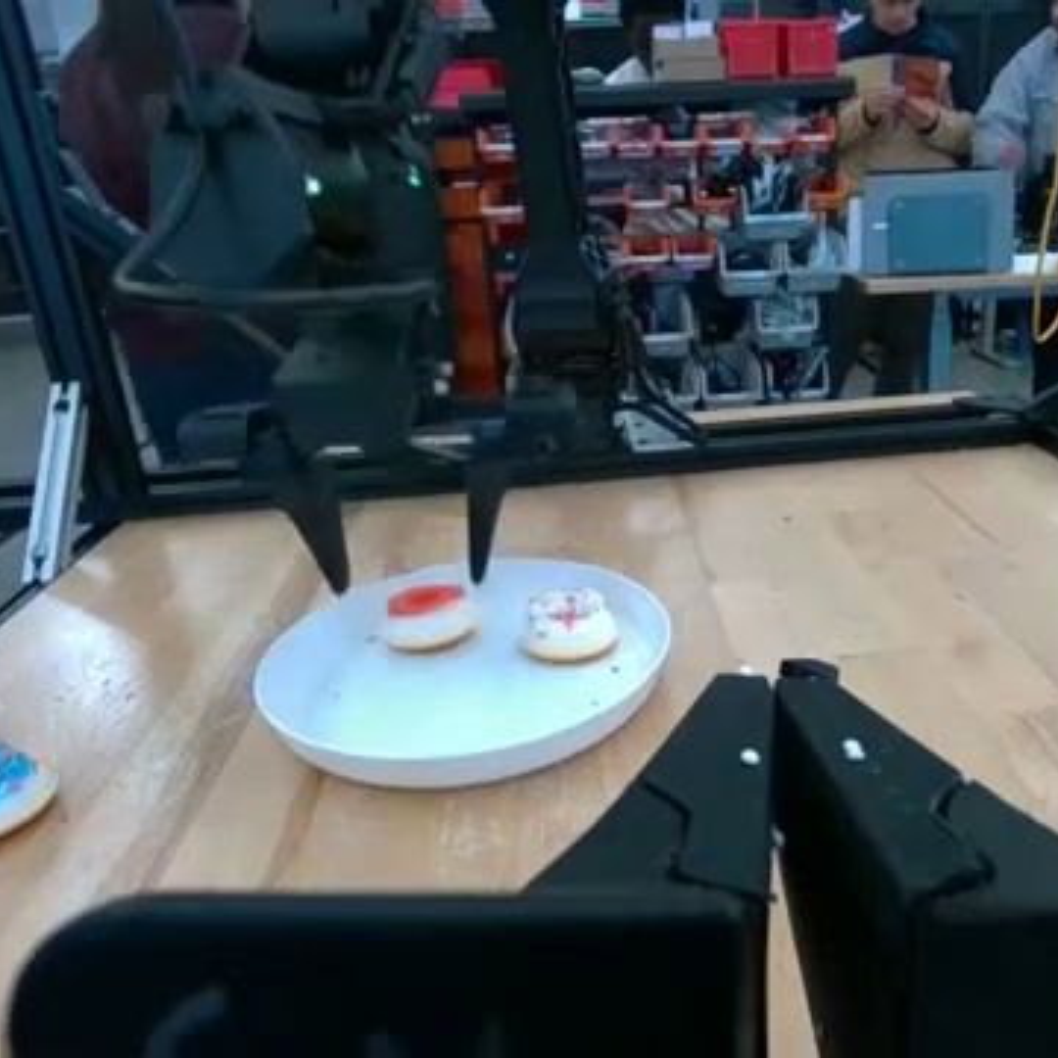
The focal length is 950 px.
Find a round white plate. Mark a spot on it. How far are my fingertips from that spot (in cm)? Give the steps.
Where the fingertips would meet: pixel (767, 693), depth: about 10.9 cm
Round white plate: pixel (471, 715), depth: about 43.4 cm
Ahead = object depth - fingertip depth = 43.4 - 10.9 = 32.5 cm
Right of the fingertips: about -10.4 cm
Down from the fingertips: about 6.6 cm
Total distance = sqrt(ahead^2 + right^2 + down^2) = sqrt(32.5^2 + (-10.4)^2 + 6.6^2) = 34.8 cm
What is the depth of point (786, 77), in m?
2.259
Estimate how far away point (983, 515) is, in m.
0.640
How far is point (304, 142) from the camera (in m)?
0.358
